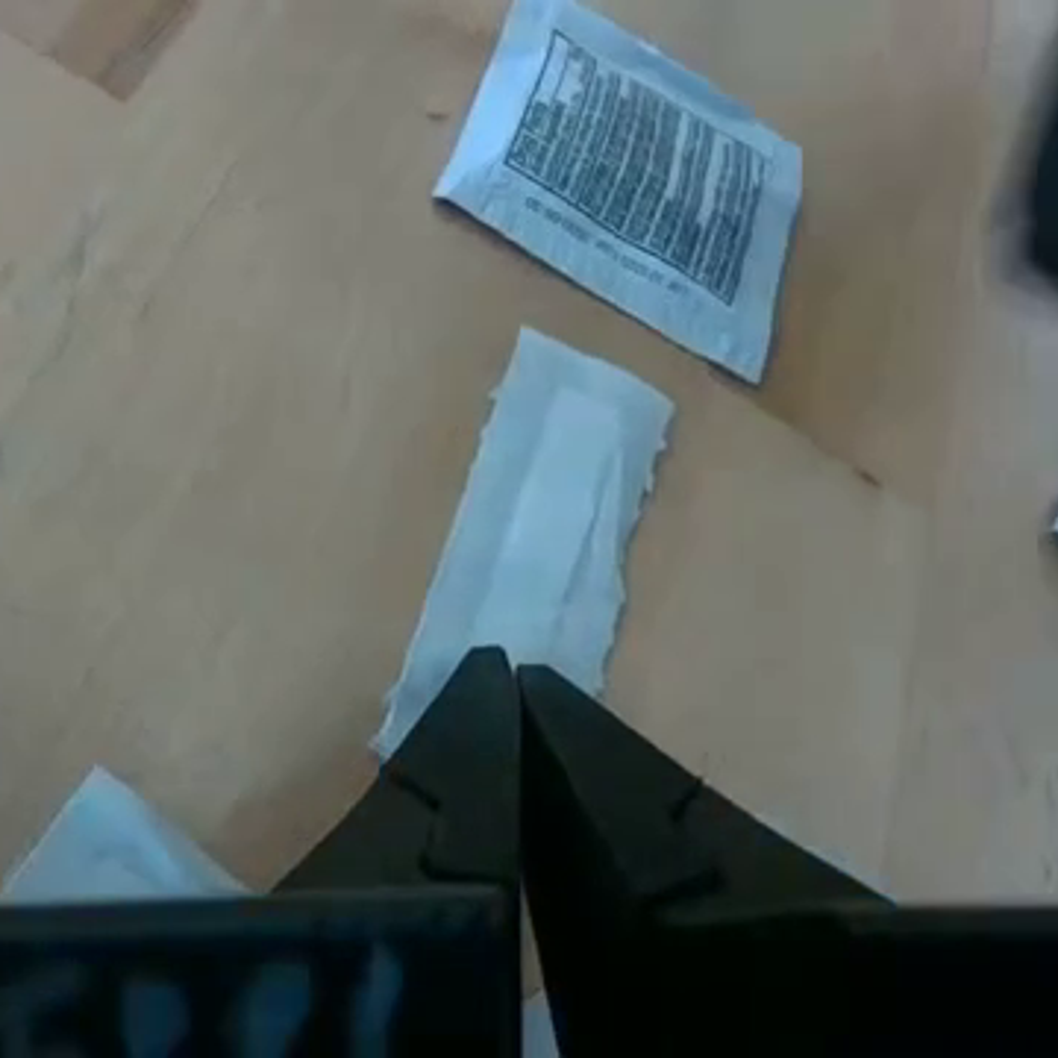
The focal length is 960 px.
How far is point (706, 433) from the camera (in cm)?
13.7
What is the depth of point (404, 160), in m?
0.129
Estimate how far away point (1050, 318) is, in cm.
17.8
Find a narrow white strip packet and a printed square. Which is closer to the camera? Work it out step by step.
Narrow white strip packet: pixel (536, 542), depth: about 12.0 cm
Printed square: pixel (621, 180), depth: about 14.2 cm
Depths: 12.0 < 14.2
Closer: narrow white strip packet
